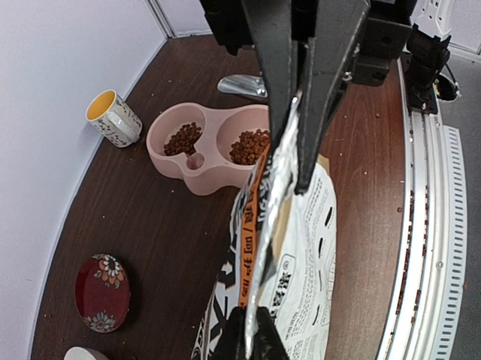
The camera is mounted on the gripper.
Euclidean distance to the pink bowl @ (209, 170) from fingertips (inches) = 13.2
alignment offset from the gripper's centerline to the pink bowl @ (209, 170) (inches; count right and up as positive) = (-2.6, -2.3)
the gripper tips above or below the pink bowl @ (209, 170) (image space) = below
